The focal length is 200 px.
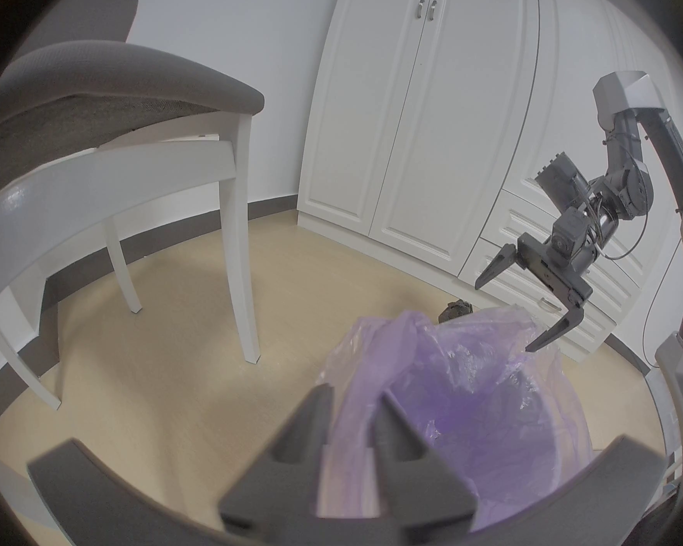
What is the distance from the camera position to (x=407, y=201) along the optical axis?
2.307 ft

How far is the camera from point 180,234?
0.672 metres

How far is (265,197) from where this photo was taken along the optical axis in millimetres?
1008

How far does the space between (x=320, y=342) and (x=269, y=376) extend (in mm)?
144

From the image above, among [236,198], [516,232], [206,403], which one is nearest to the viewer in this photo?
[236,198]

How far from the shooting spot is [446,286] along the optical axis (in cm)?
75.9

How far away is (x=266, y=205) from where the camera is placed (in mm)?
1035

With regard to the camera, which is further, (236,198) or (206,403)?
(206,403)

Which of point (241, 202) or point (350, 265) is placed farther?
point (350, 265)

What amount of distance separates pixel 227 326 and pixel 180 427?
0.801ft

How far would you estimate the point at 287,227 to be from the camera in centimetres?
97.8

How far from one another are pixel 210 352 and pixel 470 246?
0.837 m

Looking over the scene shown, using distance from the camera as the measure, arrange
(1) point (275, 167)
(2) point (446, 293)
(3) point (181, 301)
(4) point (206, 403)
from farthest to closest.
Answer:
(1) point (275, 167) → (2) point (446, 293) → (3) point (181, 301) → (4) point (206, 403)

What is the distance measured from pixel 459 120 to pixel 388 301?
2.135ft

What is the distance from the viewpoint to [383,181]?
2.350ft

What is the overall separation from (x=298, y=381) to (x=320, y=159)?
2.728 ft

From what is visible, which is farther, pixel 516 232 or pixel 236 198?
pixel 516 232

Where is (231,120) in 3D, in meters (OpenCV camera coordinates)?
(-0.108, -0.151, 0.156)

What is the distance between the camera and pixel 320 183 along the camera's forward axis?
85.2 centimetres

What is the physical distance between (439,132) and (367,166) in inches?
11.34

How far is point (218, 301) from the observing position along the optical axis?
0.491 metres

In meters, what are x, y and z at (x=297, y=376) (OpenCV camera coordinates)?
(-0.089, 0.209, 0.374)

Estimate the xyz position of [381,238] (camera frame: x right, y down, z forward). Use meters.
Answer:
(0.163, -0.141, 0.813)
